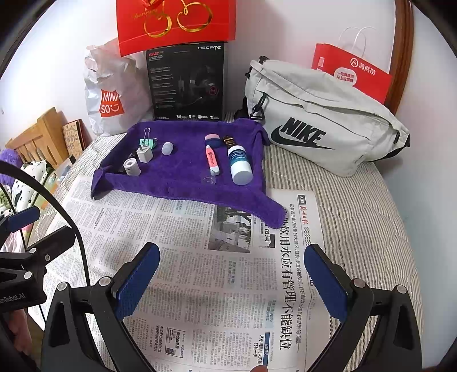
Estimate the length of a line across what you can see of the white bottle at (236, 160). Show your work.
Real size: about 3.3 cm
Opposite edges: (229, 162), (247, 158)
Size in pixels = sqrt((247 - 229)^2 + (162 - 158)^2) = 18 px
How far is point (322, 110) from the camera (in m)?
0.30
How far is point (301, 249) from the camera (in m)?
0.24
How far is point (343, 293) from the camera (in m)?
0.06
